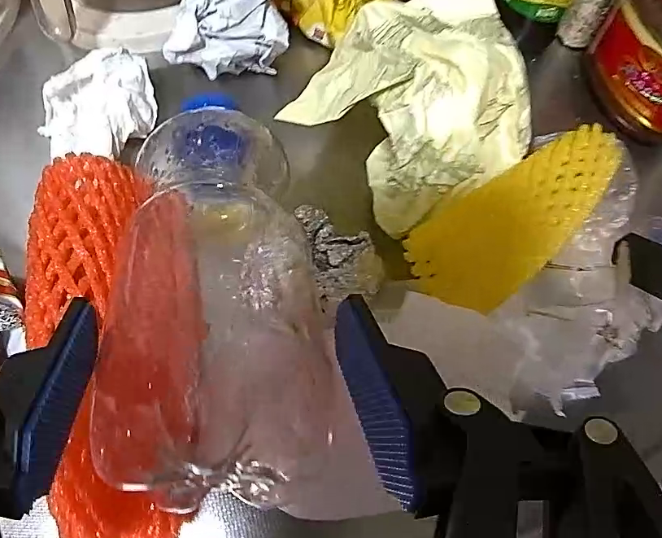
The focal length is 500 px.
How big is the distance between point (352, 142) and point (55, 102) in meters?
0.141

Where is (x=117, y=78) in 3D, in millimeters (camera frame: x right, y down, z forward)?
(-95, -86, 198)

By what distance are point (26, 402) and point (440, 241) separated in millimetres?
139

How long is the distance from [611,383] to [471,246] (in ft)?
0.369

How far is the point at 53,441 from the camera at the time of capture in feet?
0.244

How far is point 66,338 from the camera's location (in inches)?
3.52

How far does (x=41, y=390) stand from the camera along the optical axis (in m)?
0.074

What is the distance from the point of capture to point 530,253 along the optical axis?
0.157 metres

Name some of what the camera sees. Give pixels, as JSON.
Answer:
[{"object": "clear plastic bottle", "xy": [245, 308]}, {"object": "orange foam net", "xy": [71, 233]}, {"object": "foil ball", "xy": [335, 251]}]

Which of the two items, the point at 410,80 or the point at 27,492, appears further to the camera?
the point at 410,80

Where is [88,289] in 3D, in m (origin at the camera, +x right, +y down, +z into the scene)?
(-0.072, 0.008, 0.138)

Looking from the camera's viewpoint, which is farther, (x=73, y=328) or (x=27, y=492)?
(x=73, y=328)

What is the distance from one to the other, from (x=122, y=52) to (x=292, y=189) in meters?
0.106

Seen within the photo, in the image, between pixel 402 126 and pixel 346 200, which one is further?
pixel 346 200

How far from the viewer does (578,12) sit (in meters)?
0.244

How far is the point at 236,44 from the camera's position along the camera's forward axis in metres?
0.202

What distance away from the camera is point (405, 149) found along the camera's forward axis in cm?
16.1

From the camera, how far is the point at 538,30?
245mm
